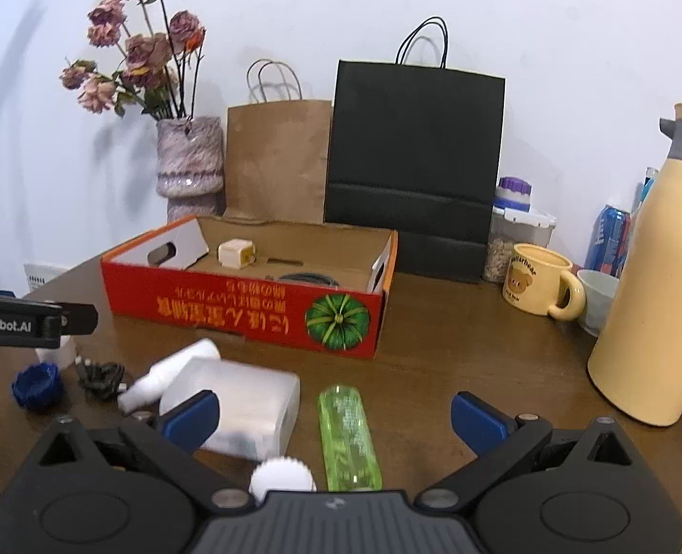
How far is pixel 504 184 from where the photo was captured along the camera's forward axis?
493 millimetres

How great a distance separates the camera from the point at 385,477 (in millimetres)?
204

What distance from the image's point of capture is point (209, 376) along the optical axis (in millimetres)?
226

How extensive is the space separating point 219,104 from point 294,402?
24.83 inches

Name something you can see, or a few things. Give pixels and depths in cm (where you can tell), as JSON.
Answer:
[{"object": "clear plastic box", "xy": [245, 407]}, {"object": "cream thermos", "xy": [657, 299]}, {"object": "white cap", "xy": [281, 481], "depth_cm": 17.7}, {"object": "green tube", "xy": [348, 436], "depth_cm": 20.3}, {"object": "yellow mug", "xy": [539, 288], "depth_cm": 43.1}, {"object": "red cardboard box", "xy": [245, 309], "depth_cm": 33.0}]

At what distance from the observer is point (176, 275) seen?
1.080 feet

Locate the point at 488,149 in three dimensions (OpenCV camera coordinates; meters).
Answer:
(0.212, -0.188, 0.462)

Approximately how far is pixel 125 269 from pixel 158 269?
0.052 m

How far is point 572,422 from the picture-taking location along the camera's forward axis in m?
0.248

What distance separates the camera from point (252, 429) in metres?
0.193

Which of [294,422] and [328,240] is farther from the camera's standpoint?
[328,240]

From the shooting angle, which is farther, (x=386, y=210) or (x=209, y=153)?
(x=209, y=153)

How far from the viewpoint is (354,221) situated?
1.789 ft

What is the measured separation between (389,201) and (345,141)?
0.113 m

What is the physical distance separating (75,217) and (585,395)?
1182 mm

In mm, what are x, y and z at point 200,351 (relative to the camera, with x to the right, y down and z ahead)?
(-117, 60, 275)

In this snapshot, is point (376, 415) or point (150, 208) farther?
point (150, 208)

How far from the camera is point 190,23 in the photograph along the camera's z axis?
40.3cm
